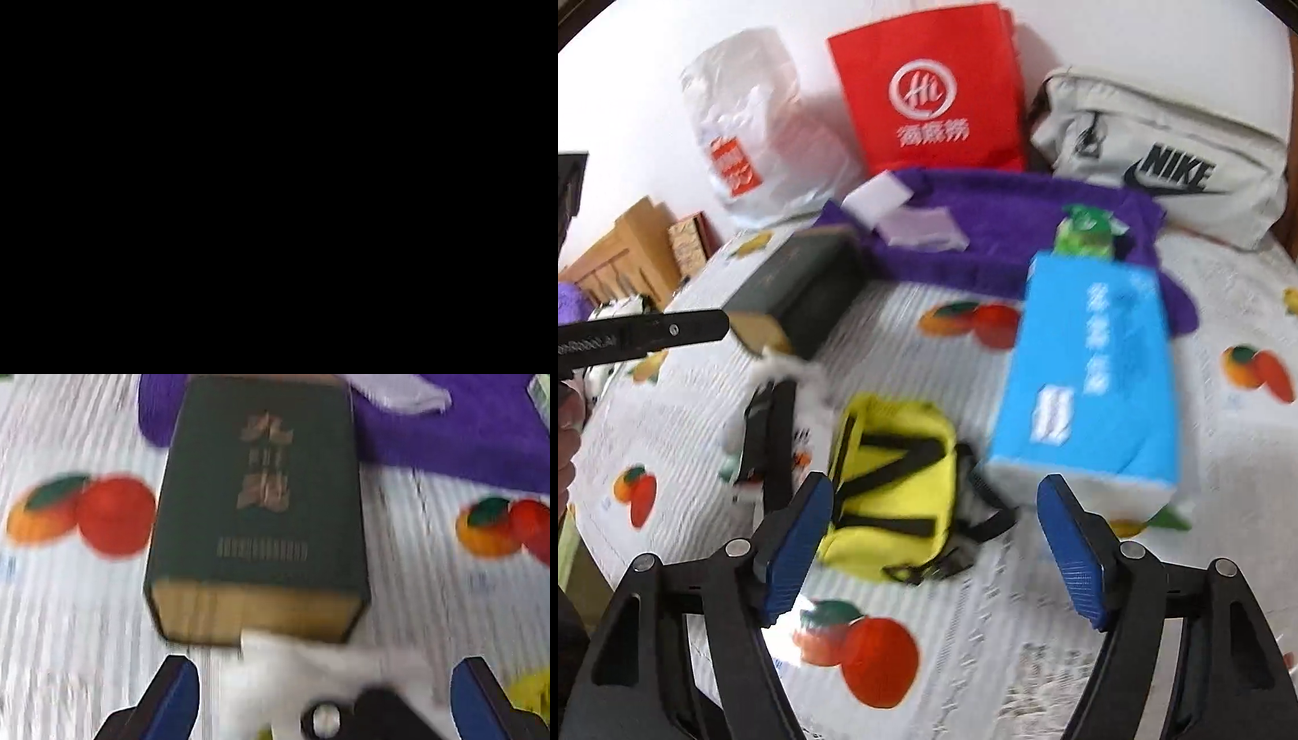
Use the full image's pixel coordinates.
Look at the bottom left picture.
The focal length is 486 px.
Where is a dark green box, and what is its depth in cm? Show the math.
Location: (255, 506)
Opposite edges: (158, 504), (361, 504)
Span in pixels = 361 - 158 = 203 px
Real span ≈ 7.6 cm
Distance from the camera = focal length * real span / span in pixels = 486 * 7.6 / 203 = 18.2 cm
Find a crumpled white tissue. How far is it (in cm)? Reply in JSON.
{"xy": [302, 680], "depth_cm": 18.8}
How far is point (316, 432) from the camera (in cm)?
20.0
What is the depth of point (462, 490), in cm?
28.6
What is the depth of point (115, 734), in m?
0.081
